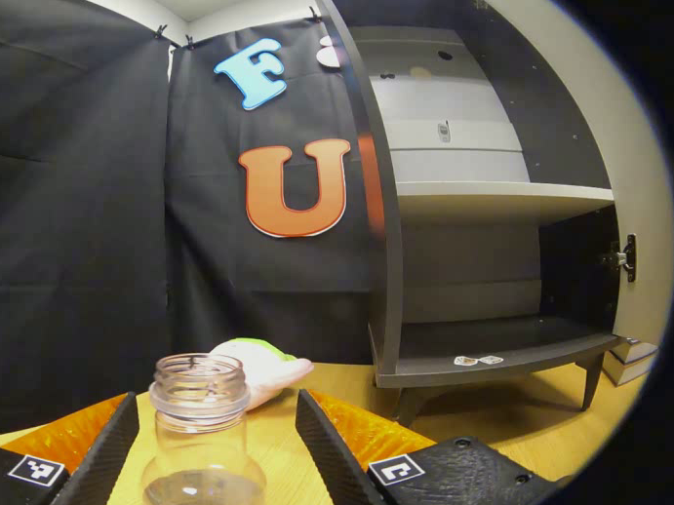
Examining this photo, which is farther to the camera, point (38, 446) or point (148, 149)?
point (148, 149)

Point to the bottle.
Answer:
[202,471]

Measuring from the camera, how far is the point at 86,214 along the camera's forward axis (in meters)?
0.55

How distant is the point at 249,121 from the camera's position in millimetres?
805

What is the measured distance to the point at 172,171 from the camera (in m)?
0.77

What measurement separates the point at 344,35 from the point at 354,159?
44.8cm

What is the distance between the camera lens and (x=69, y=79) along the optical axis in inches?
18.15

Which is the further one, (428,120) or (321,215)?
(321,215)

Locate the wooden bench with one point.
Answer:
(482, 416)

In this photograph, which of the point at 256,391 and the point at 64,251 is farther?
the point at 64,251

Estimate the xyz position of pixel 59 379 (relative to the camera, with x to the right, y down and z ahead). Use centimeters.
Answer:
(-62.7, 36.3, 45.2)

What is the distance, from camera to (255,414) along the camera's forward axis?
38.0 cm

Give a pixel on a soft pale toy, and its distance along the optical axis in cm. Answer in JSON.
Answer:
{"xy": [259, 365], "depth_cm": 39.2}

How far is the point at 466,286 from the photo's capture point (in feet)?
1.78

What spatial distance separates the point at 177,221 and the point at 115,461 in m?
0.80

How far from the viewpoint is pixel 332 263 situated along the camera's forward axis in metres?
0.72

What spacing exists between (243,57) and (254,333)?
1.01 m

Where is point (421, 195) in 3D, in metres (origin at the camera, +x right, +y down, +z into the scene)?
(0.082, -0.058, 0.279)

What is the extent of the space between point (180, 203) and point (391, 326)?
28.37 inches

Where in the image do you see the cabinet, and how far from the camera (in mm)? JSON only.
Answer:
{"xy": [482, 198], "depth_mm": 287}

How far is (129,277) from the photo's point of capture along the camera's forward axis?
0.64m
